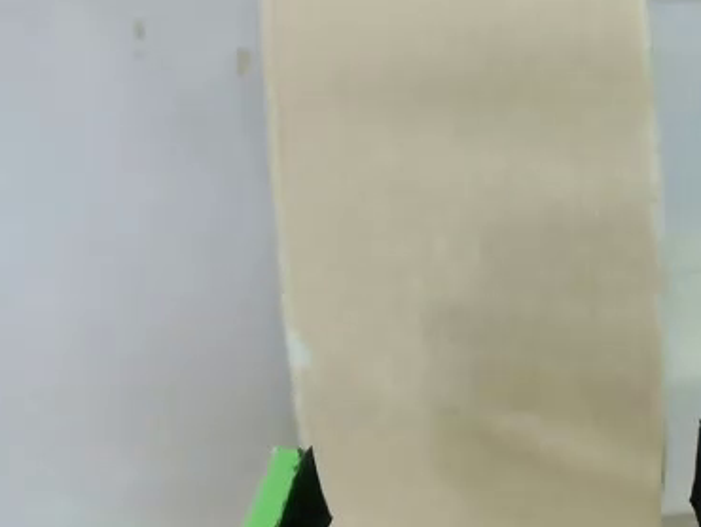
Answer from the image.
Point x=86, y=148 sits 13.2 in from the camera.
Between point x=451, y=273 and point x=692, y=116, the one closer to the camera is point x=451, y=273.
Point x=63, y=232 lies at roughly 13.7 in from the camera.
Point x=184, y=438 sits 13.9 in from the camera.
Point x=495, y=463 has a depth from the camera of 6.4 in.
